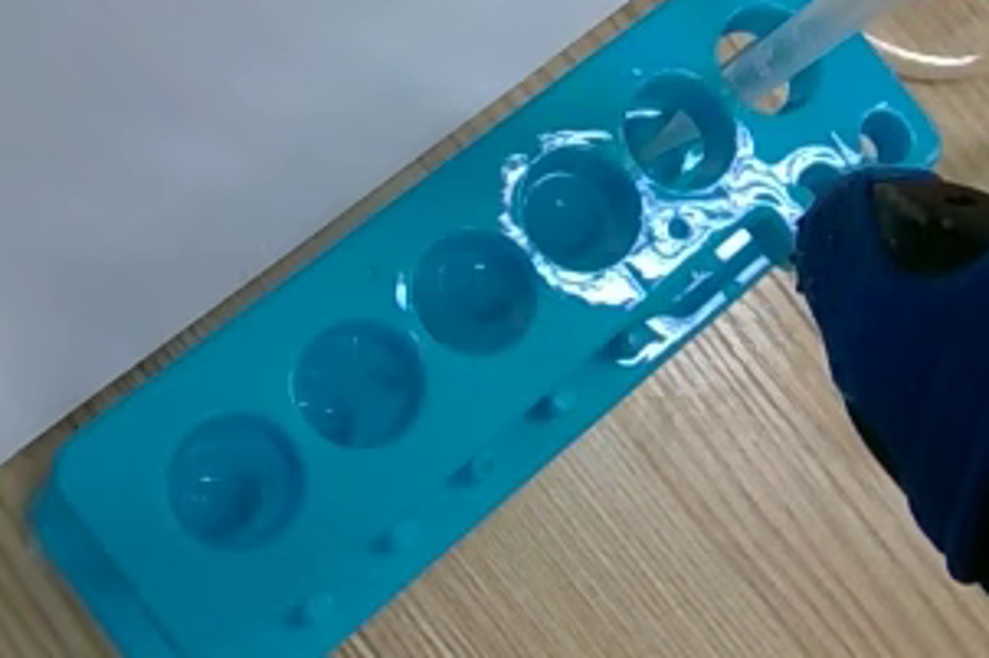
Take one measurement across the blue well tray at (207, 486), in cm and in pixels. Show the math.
Actual size ≈ 5.8 cm
Edges: (382, 210), (566, 440)
Apparent size = √((566 - 382)² + (440 - 210)²) = 295 px
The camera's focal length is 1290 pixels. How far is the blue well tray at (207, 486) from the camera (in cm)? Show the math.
Distance = focal length × actual size / apparent size = 1290 × 5.8 / 295 = 25.4 cm
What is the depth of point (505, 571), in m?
0.256
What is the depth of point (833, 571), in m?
0.273
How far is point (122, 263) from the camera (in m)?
0.254
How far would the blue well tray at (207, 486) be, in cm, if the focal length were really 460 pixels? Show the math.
Distance = focal length × actual size / apparent size = 460 × 5.8 / 295 = 9.0 cm
